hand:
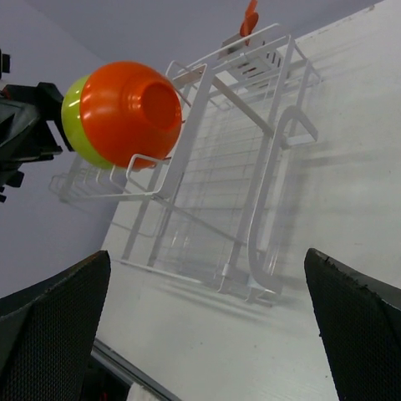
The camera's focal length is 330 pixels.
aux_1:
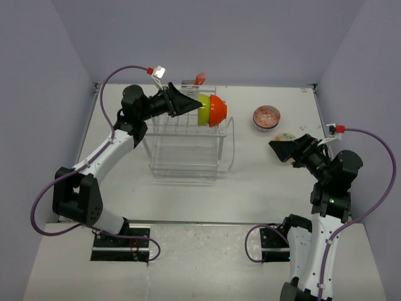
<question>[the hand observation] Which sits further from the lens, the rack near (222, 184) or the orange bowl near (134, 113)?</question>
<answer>the rack</answer>
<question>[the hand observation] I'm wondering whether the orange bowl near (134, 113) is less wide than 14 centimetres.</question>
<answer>yes</answer>
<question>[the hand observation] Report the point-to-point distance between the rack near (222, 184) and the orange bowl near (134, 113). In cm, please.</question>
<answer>around 36.2 centimetres</answer>
